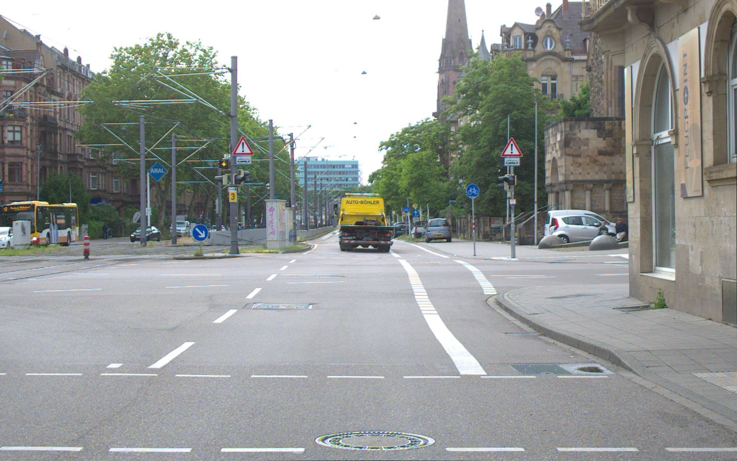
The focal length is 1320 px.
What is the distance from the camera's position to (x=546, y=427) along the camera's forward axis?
929 cm

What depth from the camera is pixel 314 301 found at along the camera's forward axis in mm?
23749

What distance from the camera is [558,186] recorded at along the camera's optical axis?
7832 cm

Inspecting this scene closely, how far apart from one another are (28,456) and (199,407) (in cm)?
237

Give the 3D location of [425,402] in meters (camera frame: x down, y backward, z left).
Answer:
(1.42, -10.67, -0.49)

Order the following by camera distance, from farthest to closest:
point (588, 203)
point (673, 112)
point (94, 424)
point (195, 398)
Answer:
point (588, 203)
point (673, 112)
point (195, 398)
point (94, 424)

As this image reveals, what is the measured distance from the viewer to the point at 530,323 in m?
20.2

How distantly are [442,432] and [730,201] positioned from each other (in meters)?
8.64

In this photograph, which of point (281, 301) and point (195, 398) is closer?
point (195, 398)

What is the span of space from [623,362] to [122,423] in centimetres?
597

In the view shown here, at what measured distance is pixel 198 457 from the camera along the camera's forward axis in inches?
319

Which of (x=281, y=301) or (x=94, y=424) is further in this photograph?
(x=281, y=301)

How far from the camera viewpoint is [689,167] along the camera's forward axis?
18456mm

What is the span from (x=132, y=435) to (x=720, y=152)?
10.4 metres

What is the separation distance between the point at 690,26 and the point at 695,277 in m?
3.47

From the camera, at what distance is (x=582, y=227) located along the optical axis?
63970 mm

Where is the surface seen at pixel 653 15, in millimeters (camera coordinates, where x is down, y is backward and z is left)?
(-3127, -19737, -4314)

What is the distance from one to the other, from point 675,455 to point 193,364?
636 centimetres

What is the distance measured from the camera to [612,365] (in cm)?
1353

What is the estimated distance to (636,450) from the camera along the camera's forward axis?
845cm

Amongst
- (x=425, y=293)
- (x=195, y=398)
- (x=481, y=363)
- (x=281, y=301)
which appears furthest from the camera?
(x=425, y=293)

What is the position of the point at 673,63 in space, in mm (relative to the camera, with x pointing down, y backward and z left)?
(-2478, -20255, -4739)

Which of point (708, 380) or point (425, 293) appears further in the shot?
point (425, 293)
